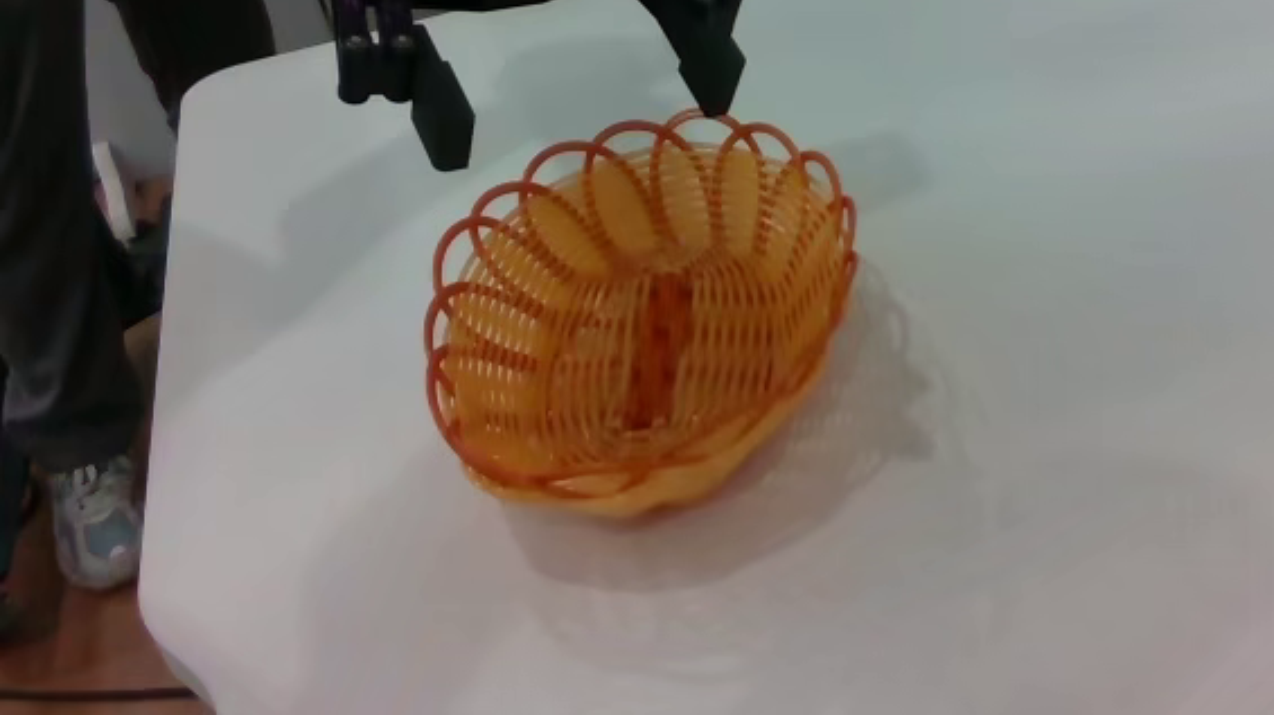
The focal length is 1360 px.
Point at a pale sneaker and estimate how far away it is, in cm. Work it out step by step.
Position in the image: (91, 524)
Endpoints: (87, 464), (110, 589)
Size in pixels = sqrt((110 - 87)^2 + (589 - 464)^2) = 127 px
True size ≈ 13.8 cm
Distance = focal length * true size / size in pixels = 1360 * 13.8 / 127 = 147.8 cm
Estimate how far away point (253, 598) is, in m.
0.414
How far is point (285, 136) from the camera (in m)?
0.663
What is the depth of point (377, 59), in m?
0.369
